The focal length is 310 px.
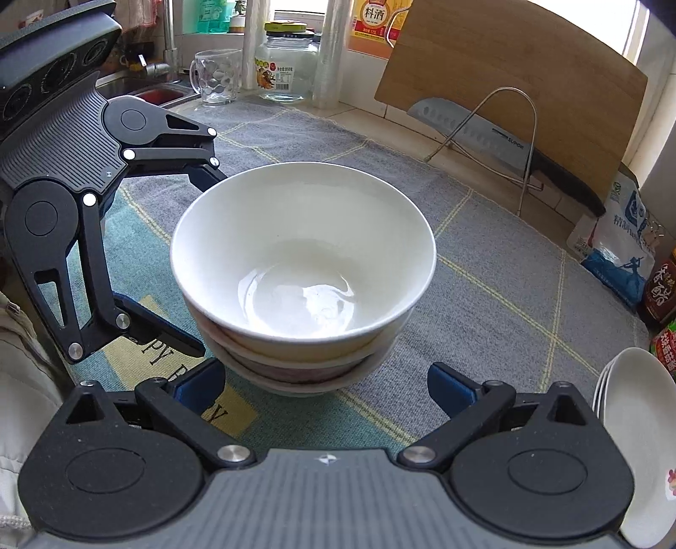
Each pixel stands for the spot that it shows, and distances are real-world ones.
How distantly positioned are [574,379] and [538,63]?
0.383 m

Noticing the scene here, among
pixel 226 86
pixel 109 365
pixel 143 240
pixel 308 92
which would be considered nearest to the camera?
pixel 109 365

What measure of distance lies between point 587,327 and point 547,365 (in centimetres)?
9.8

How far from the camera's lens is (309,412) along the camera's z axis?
17.2cm

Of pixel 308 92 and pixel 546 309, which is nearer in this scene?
pixel 546 309

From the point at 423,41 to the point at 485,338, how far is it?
0.394 metres

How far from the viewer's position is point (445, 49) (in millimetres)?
312

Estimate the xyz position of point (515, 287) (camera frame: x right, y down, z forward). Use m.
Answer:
(0.178, -0.002, 0.262)

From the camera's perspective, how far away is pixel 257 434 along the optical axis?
0.159m

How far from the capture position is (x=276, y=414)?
16.8cm

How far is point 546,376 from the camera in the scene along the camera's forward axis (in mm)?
203

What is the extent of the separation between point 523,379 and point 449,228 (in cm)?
16.8

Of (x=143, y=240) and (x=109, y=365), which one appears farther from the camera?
(x=143, y=240)

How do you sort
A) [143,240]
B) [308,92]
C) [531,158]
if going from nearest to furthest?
[143,240] < [531,158] < [308,92]

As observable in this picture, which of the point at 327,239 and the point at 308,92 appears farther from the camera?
the point at 308,92

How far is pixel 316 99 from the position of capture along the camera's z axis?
1.542ft

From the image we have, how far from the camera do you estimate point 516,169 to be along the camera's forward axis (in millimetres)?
334

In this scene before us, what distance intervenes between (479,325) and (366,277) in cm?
12.8

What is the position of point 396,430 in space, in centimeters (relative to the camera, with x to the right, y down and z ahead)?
(4.1, 8.4, 17.1)

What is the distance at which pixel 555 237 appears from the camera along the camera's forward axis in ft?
1.108

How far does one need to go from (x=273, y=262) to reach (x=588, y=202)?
1.300 ft

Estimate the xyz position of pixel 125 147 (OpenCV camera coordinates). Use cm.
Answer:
(-11.5, -8.1, 13.8)

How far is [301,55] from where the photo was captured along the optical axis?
414 mm
